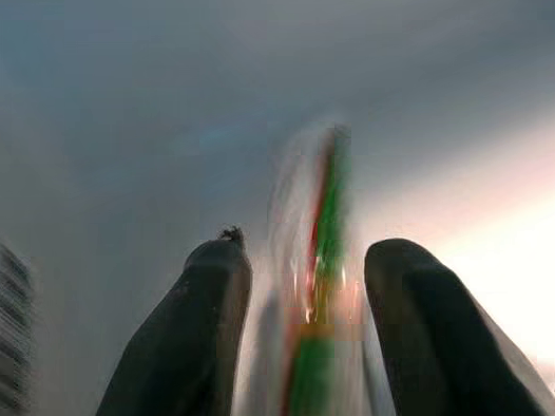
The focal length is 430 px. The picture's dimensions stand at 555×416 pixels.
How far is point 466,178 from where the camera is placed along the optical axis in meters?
0.189

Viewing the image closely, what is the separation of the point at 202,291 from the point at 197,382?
0.016 metres

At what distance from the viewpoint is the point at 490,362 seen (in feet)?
0.201

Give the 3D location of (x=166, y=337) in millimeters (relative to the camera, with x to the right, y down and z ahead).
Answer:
(-17, 19, 64)

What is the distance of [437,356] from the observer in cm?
6.5

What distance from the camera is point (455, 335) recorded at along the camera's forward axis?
2.57 inches

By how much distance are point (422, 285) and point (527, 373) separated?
0.020 m

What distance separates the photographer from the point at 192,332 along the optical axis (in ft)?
0.213

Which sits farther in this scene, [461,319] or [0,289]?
[0,289]

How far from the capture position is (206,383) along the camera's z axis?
0.061 m

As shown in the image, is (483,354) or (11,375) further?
(11,375)

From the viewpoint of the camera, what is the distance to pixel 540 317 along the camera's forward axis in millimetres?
151

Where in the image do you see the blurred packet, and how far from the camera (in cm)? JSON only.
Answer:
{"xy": [316, 301], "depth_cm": 12.0}

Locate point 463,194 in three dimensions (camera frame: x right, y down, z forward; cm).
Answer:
(7.9, -0.6, 18.4)

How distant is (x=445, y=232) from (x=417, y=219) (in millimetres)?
12

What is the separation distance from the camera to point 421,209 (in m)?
0.177
